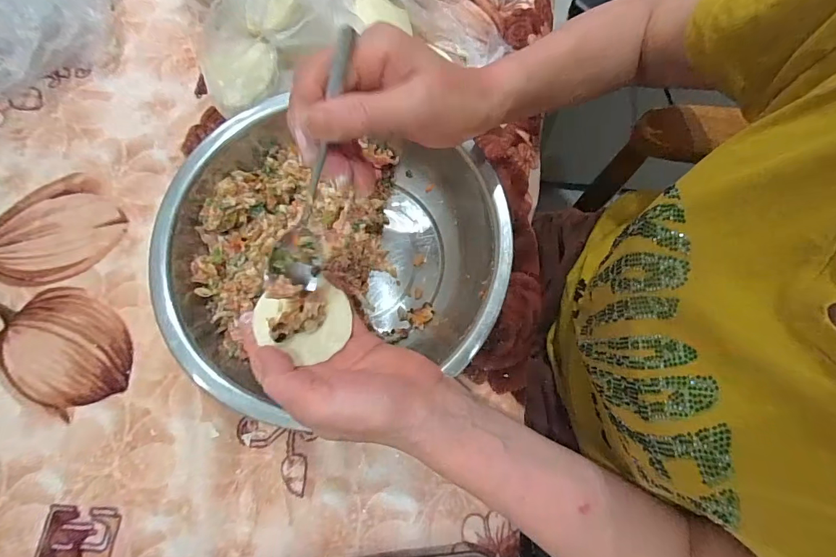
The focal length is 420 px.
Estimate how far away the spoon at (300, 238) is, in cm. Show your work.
Edges: (342, 27), (302, 289)
Actual size across the line of sight: about 15.7 cm
Apparent size = sqrt((342 - 302)^2 + (289 - 27)^2) = 265 px
Depth = focal length * actual size / apparent size = 420 * 15.7 / 265 = 24.9 cm
